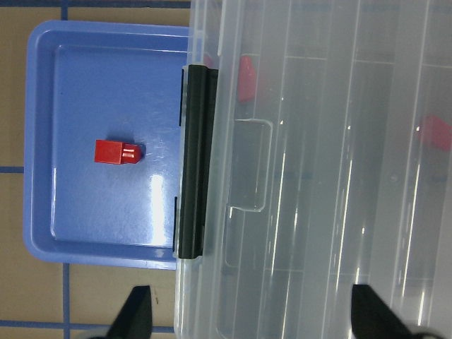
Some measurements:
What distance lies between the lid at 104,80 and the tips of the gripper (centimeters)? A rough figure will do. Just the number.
40

